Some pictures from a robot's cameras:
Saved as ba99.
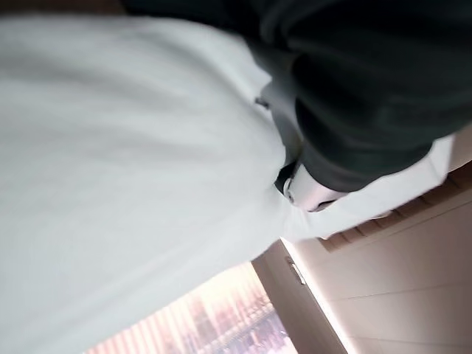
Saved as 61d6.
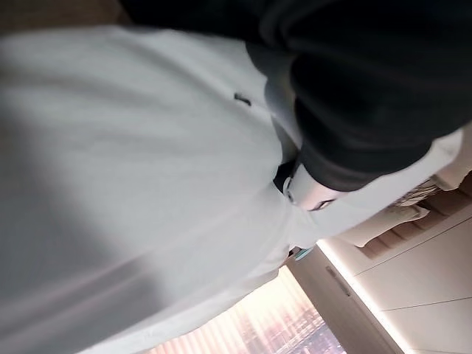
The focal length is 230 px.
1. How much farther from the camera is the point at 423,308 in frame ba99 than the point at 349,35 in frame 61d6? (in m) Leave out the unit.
1.030
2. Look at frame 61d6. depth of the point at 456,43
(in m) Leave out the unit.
0.071
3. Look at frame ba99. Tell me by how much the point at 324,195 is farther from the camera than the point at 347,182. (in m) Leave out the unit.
0.033
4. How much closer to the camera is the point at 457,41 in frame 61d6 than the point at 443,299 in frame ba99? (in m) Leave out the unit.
0.970
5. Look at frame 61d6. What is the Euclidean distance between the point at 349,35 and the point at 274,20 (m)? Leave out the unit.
0.033
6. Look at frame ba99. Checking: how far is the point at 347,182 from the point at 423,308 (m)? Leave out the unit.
1.345
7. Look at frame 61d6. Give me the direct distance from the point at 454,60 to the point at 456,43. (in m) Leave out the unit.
0.021
